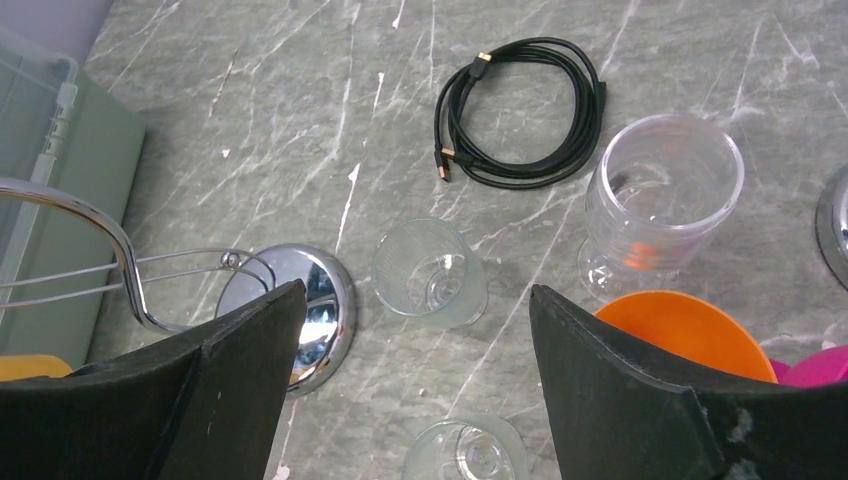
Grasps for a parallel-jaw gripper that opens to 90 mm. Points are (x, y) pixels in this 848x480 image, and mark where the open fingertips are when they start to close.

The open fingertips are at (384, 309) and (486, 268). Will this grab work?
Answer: Yes

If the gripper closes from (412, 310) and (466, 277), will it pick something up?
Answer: No

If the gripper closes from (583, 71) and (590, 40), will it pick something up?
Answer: No

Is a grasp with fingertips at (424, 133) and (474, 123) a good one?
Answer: Yes

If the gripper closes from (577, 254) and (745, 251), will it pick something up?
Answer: No

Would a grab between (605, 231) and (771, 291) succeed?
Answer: No

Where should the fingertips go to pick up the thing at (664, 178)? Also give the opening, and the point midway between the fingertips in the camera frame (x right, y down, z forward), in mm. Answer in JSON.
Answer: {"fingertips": [[581, 167], [740, 232]], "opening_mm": 81, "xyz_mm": [116, -21, 223]}

